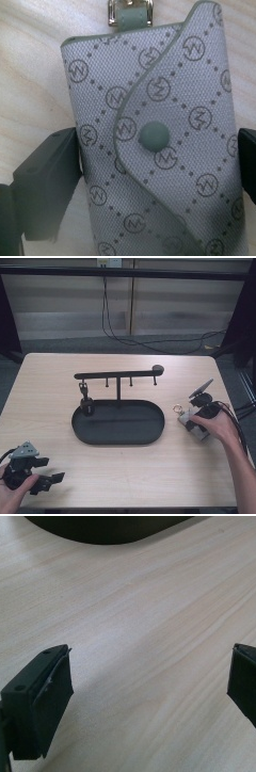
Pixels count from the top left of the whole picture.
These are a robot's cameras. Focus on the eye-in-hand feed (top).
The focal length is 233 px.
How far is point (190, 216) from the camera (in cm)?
8.3
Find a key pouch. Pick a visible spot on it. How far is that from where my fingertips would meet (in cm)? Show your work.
Where the fingertips would meet: at (154, 141), depth ≈ 11.2 cm
Key pouch: at (156, 144), depth ≈ 8.0 cm
Ahead = object depth − fingertip depth = 8.0 − 11.2 = -3.2 cm
Right of the fingertips ≈ -0.2 cm
Down from the fingertips ≈ -0.1 cm
Straight-line distance = √(ahead² + right² + down²) = √((-3.2)² + (-0.2)² + (-0.1)²) = 3.2 cm
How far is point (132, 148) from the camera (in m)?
0.081
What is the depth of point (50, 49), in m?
0.105
